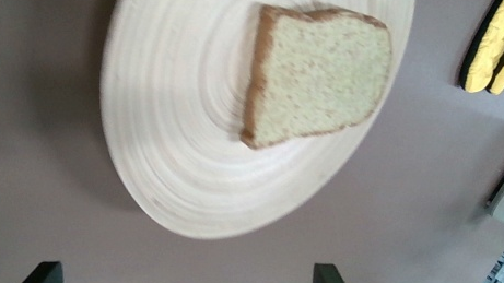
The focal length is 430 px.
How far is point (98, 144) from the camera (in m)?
0.31
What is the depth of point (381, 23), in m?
0.37
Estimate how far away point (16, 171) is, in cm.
27.8
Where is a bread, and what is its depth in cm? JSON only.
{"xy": [321, 62], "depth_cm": 36.1}
